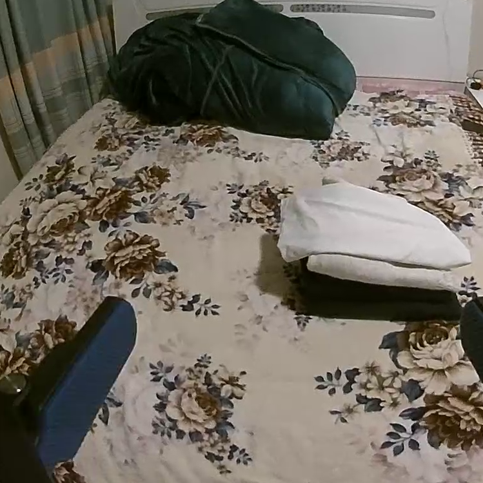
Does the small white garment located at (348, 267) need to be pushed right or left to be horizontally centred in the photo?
Left
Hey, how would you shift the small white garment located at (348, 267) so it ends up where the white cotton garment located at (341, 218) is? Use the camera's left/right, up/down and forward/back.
0.2 inches left, 3.3 inches up, 2.6 inches forward
